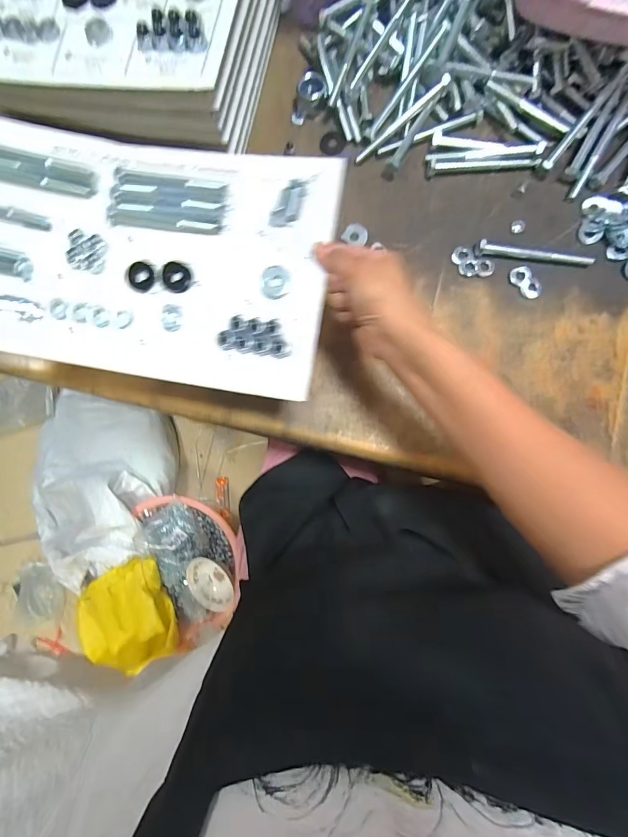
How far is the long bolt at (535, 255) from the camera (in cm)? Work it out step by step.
Edge pixels: (475, 247), (594, 261)
Physical span ~ 12.8 cm
Apparent span = sqrt((594 - 475)**2 + (261 - 247)**2) = 120 px
Focal length ~ 390 px
Distance = focal length * physical span / apparent span = 390 * 12.8 / 120 = 41.6 cm
